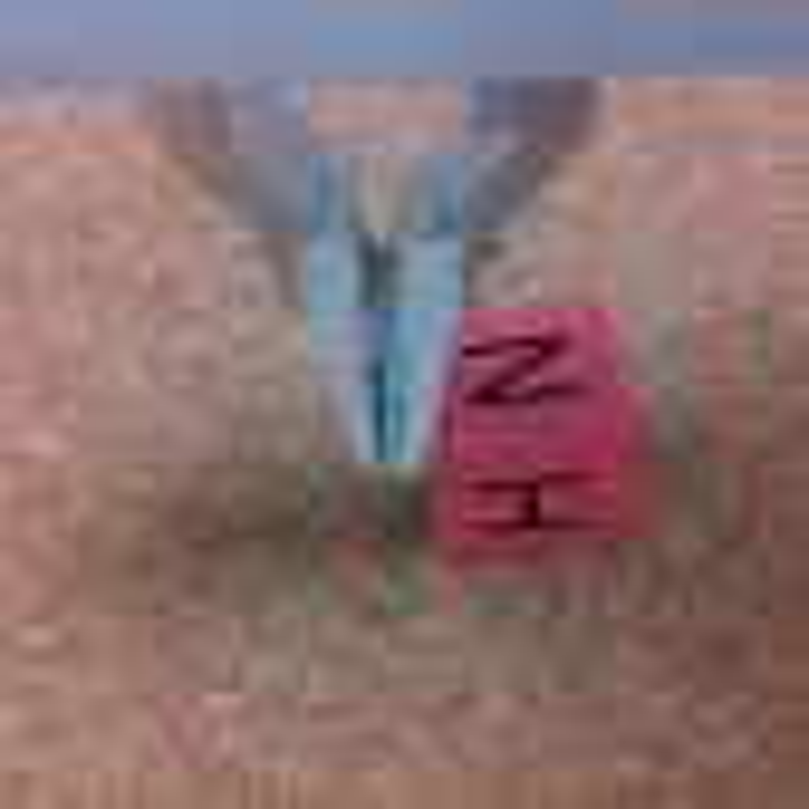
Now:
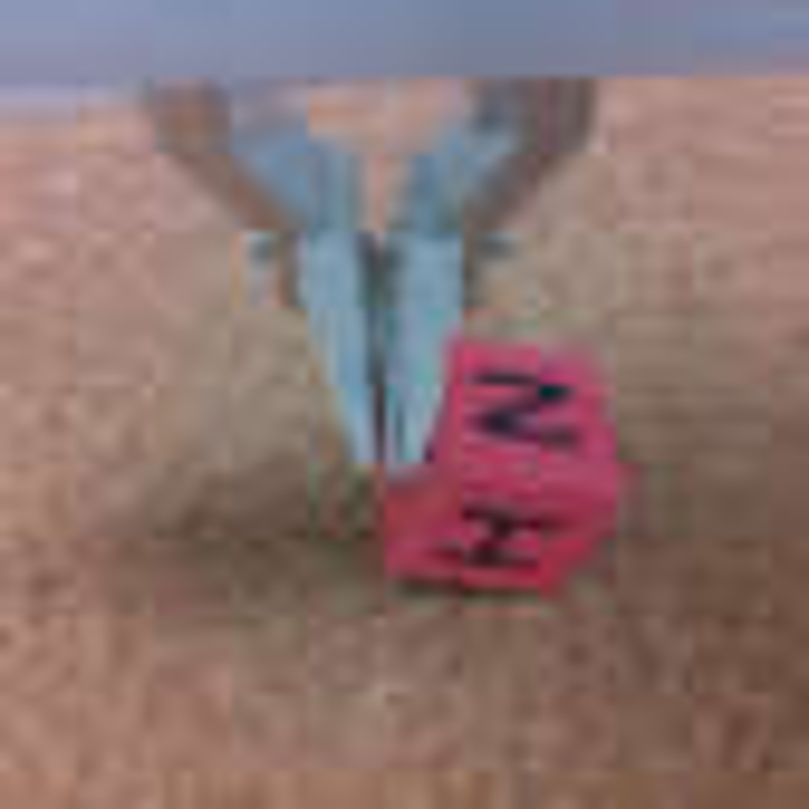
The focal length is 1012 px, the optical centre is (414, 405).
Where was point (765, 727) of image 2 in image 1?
out of view
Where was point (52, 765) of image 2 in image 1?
[521, 600]
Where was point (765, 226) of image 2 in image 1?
out of view
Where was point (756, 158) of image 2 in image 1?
out of view
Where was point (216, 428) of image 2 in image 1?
[625, 305]
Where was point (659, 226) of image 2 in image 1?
out of view
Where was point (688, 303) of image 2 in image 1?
out of view
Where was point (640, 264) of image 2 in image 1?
out of view
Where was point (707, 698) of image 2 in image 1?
out of view
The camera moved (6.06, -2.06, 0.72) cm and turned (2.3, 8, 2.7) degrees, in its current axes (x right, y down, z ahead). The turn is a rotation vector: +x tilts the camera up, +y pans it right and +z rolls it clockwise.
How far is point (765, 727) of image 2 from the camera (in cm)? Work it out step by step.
Same point in image 1: out of view, so can't triangulate
Depth ≈ 18.5 cm
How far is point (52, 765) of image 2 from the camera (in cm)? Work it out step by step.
Same point in image 1: (521, 600)
Lens distortion: small
With the camera's turn undone = (521, 600) rotated by (-2.3, -8, -2.7) degrees = (390, 639)
Disparity in x = 390 − 52 = 338 px
Pixels from centre = 390 − 414 = -24 px
Depth = (focal length × move right − pixels from centre × move ahead) ÷ disparity = (1012 × 6.06 − (-24) × 0.72) ÷ 338 = (6132.72 − (-17.28)) ÷ 338 = 6150 ÷ 338 = 18.2 cm
